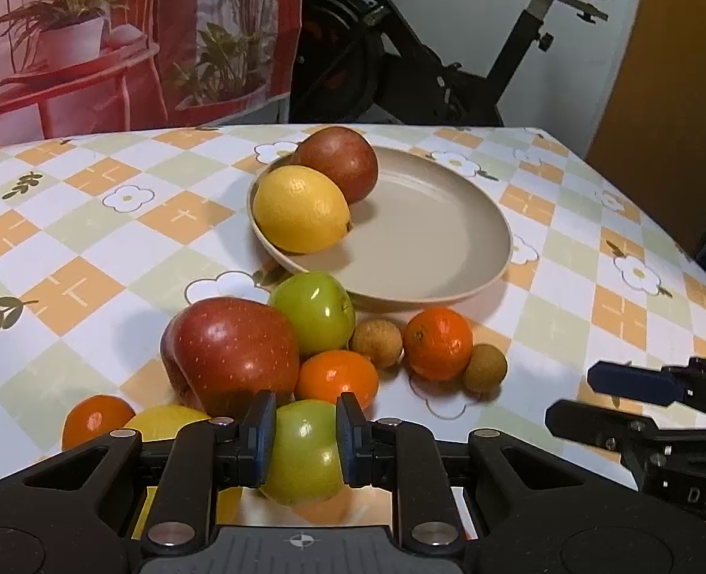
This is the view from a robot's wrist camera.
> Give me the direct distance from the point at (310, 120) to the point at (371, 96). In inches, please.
A string stretched from the point at (310, 120) to the point at (371, 96) would measure 9.4 inches.
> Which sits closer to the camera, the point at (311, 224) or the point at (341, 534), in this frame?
Depth-wise, of the point at (311, 224) and the point at (341, 534), the nearer is the point at (341, 534).
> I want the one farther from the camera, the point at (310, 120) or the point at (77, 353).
Checking the point at (310, 120) against the point at (77, 353), the farther from the camera turns out to be the point at (310, 120).
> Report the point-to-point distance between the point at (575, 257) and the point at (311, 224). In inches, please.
As the crow flies, the point at (575, 257) to the point at (311, 224) is 9.6 inches.
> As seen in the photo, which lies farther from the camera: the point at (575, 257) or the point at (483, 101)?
When the point at (575, 257) and the point at (483, 101) are compared by camera distance, the farther is the point at (483, 101).
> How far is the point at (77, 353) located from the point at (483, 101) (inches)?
The actual distance between the point at (77, 353) and the point at (483, 101) is close to 46.5 inches.
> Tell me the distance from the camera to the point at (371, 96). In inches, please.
The point at (371, 96) lies at roughly 51.5 inches from the camera.
